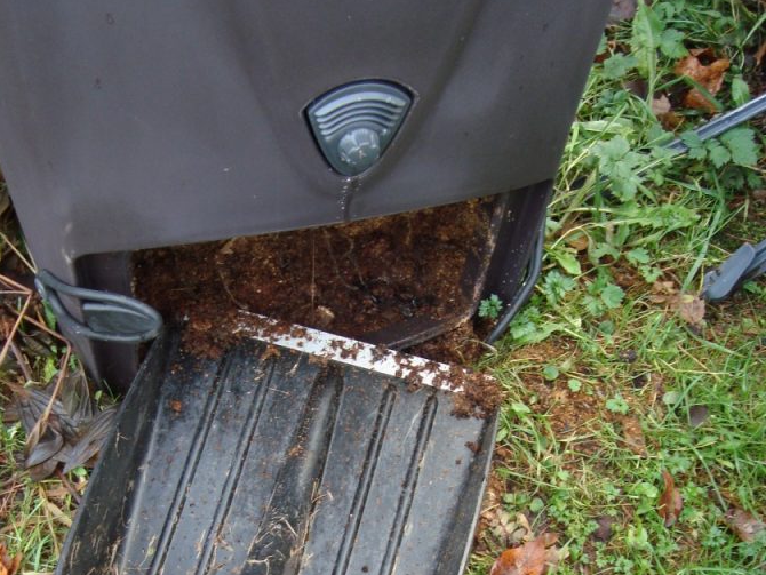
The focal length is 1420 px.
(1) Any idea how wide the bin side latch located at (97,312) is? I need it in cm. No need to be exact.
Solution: roughly 4 cm
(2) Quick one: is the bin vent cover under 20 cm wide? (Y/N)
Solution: Y
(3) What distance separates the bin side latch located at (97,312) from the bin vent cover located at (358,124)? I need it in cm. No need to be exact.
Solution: roughly 28 cm
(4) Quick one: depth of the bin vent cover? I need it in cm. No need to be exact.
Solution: roughly 106 cm
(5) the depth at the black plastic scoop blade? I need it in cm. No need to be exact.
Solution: roughly 128 cm
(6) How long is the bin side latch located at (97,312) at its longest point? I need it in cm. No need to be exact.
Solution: roughly 11 cm
